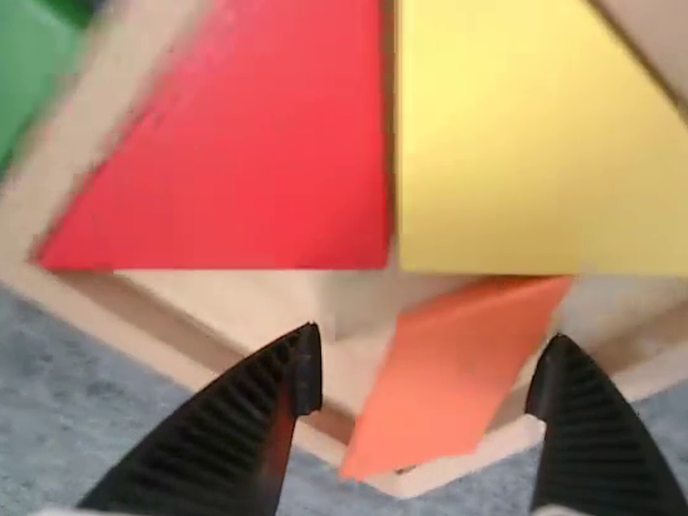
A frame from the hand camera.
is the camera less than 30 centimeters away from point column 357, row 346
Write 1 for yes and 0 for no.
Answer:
1
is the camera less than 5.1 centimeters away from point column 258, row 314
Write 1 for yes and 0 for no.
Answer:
0
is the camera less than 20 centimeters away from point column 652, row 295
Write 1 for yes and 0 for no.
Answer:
1
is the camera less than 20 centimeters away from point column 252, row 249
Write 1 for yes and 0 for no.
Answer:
1
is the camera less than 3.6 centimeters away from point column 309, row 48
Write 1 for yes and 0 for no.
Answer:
0
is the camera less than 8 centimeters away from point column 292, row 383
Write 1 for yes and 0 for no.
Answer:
0
